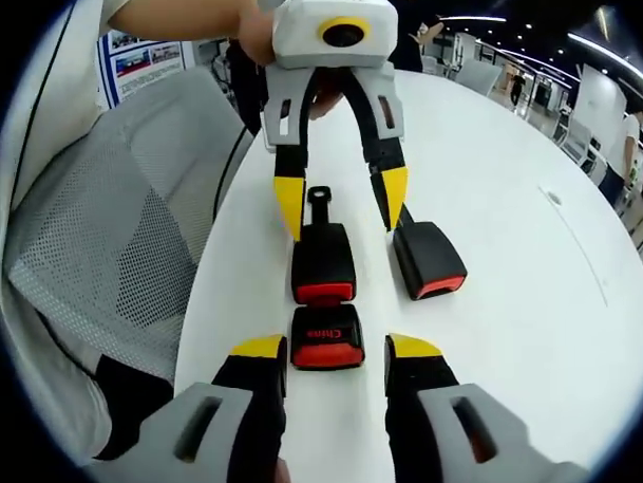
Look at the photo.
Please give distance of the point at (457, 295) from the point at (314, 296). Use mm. 139 mm
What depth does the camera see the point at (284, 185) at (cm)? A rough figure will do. 15 cm
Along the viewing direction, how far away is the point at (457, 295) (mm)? 184 mm
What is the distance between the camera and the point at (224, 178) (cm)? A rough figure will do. 34 cm
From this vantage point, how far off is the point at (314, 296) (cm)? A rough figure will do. 17 cm
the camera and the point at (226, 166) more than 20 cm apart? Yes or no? yes
